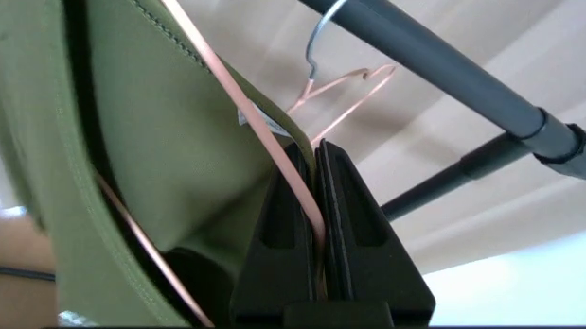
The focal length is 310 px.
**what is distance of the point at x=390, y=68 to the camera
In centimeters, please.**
46.0 cm

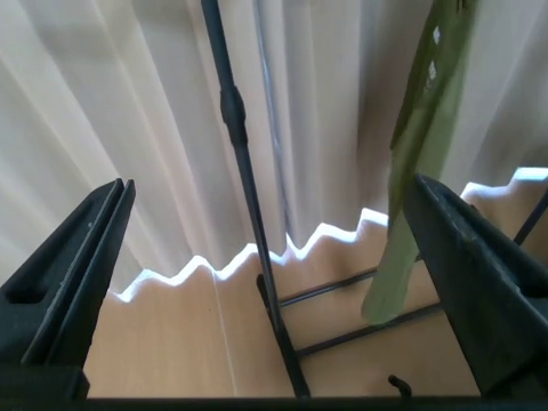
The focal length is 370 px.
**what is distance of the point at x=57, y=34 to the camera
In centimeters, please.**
57.0 cm

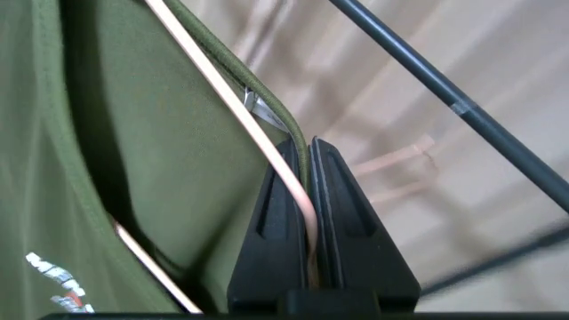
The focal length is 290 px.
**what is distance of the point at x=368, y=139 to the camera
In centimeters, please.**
62.6 cm

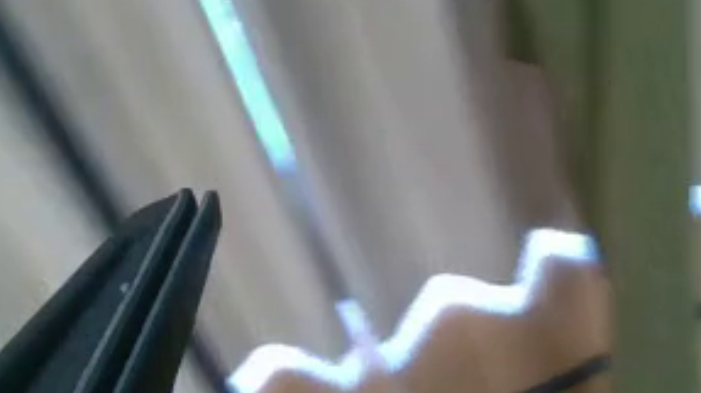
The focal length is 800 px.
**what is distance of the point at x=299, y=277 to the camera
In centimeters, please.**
92.1 cm

